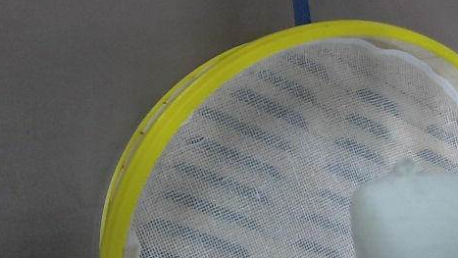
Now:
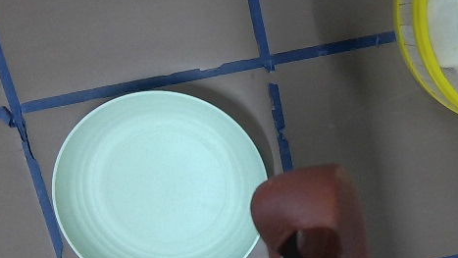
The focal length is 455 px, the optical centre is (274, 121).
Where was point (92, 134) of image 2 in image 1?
out of view
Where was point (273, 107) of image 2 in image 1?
out of view
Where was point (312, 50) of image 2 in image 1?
out of view
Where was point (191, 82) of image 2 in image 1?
out of view
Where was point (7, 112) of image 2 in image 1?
out of view
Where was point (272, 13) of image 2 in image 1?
out of view
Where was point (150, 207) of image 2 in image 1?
out of view
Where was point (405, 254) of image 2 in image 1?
out of view
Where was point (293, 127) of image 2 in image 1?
out of view
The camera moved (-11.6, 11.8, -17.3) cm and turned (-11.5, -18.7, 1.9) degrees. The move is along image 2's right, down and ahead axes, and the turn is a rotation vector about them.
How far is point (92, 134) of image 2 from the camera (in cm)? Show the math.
Same point in image 1: out of view, so can't triangulate
Depth: about 42.0 cm
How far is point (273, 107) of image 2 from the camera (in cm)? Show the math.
Same point in image 1: out of view, so can't triangulate
Depth: about 43.4 cm
